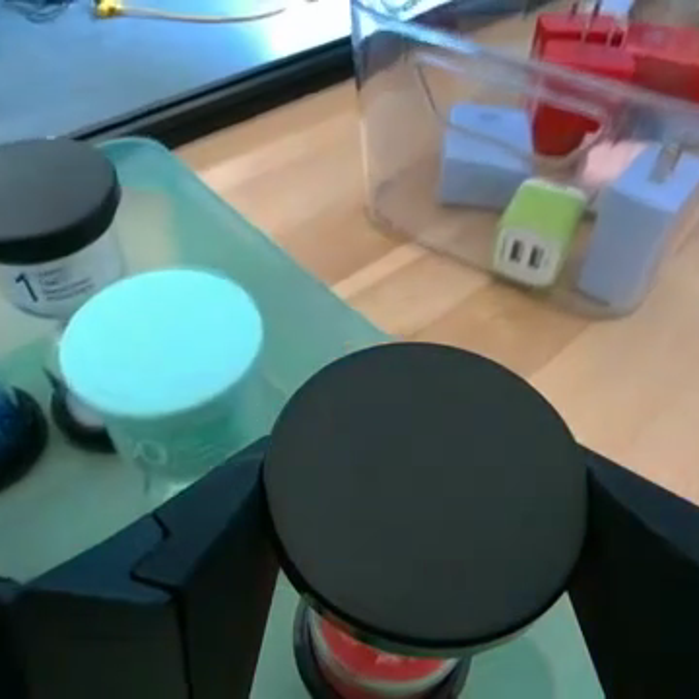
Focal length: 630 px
Cropping steadily from the right border, which object starts losing pixels first: the red block near <680, 55> or the round black cap near <424, 466>?
the red block
An instruction says 'move ___ from the round black cap near <424, 466> to reach the red block near <680, 55>' in the camera's view. Which word would make it wrong, left or right?
left
